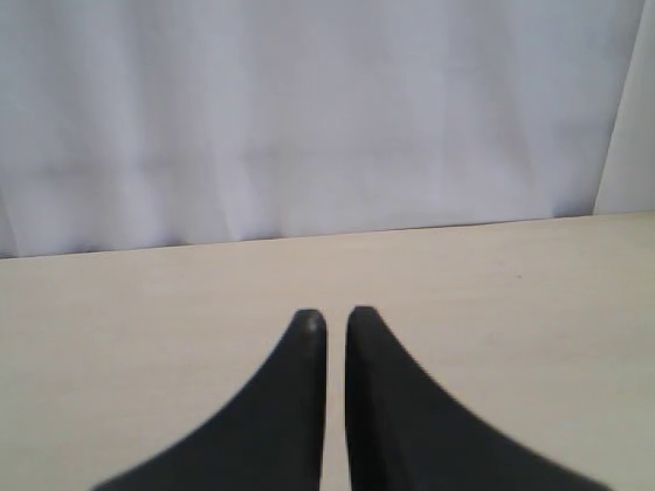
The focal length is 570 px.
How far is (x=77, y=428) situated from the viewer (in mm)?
440

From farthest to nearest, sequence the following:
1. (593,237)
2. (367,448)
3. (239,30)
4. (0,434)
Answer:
1. (593,237)
2. (239,30)
3. (0,434)
4. (367,448)

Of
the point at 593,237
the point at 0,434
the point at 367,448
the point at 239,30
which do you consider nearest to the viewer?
the point at 367,448

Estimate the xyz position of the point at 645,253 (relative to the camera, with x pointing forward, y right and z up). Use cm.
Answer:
(63.1, 34.0, -0.8)

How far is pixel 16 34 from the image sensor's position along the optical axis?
601 mm

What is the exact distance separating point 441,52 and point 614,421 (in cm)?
40.2

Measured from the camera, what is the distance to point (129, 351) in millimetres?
526

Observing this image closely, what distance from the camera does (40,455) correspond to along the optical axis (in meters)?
0.417

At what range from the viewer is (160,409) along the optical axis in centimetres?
45.3

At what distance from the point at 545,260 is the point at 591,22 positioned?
258 mm

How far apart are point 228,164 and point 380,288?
23.9cm

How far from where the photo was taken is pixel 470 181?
70.3 cm

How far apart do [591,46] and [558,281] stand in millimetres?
261

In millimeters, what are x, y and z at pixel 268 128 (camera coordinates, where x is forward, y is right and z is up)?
(663, -69, 137)

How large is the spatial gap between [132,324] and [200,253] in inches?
6.26

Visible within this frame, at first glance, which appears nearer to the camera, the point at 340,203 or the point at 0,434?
the point at 0,434

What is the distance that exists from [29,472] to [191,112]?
1.303ft

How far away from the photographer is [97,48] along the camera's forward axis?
2.005 feet

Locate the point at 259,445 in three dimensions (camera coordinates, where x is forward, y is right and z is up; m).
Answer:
(0.068, -0.008, -0.023)

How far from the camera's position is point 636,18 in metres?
0.615

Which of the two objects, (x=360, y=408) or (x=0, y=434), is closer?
(x=360, y=408)

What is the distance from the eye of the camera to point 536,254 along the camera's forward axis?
644 mm

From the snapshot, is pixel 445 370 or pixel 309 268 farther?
pixel 309 268
